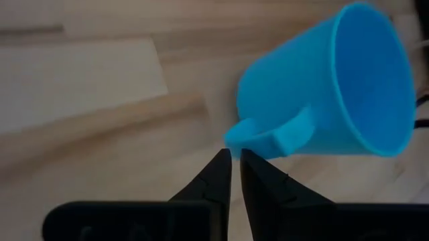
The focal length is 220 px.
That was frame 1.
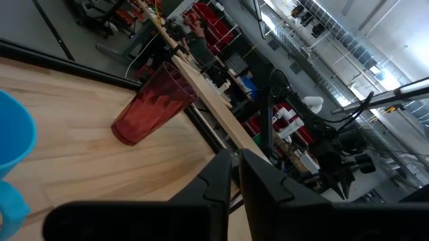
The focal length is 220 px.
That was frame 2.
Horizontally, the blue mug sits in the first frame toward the right.
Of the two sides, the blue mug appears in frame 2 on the left.
